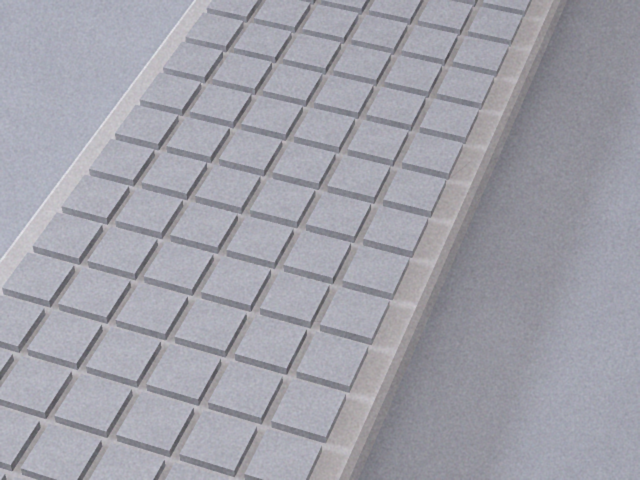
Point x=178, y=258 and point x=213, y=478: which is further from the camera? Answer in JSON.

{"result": "point x=178, y=258"}

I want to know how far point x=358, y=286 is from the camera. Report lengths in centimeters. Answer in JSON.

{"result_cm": 43.6}

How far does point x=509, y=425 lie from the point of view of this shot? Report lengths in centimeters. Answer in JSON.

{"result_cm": 42.2}

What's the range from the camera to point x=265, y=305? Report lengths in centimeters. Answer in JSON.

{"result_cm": 43.0}

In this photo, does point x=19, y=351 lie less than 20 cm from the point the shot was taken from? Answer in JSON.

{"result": false}

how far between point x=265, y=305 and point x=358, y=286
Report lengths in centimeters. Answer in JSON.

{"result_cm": 2.9}

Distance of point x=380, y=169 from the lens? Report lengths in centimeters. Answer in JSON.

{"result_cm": 47.2}

